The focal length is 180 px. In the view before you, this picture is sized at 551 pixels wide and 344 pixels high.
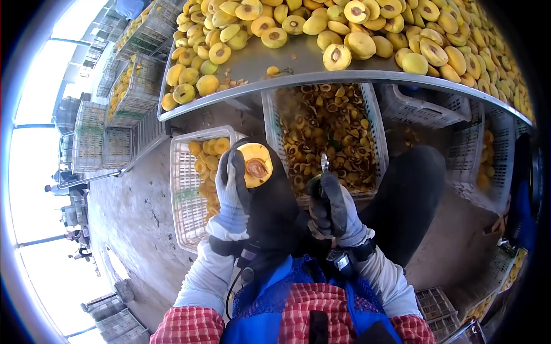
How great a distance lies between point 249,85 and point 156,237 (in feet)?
5.025

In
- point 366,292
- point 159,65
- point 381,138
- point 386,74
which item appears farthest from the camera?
point 159,65

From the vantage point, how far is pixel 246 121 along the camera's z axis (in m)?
0.842

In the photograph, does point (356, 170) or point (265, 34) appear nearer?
point (265, 34)

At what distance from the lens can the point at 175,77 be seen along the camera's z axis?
0.427 m

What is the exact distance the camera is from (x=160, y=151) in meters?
1.171

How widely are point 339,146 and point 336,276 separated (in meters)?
0.420

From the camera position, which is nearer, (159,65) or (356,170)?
(356,170)

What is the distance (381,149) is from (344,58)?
0.890 ft

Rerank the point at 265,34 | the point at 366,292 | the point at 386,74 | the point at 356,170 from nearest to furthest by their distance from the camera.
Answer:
the point at 366,292 → the point at 386,74 → the point at 265,34 → the point at 356,170

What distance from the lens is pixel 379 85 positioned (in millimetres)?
549

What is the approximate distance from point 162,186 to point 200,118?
626 millimetres

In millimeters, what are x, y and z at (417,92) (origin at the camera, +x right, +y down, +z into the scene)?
(519, -309, 421)

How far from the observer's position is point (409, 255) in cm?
26.9

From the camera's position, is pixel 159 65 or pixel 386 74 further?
pixel 159 65

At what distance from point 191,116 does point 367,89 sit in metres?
0.972

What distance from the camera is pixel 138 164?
1327mm

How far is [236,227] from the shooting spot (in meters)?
0.290

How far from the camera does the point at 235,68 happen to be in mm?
436

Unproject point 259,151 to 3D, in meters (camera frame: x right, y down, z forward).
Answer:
(-0.023, -0.044, 0.285)

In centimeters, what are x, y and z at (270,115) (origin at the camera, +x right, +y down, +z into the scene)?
(-1.2, -20.2, 54.3)

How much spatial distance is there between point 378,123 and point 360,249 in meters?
0.353

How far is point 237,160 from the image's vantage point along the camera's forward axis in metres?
0.264
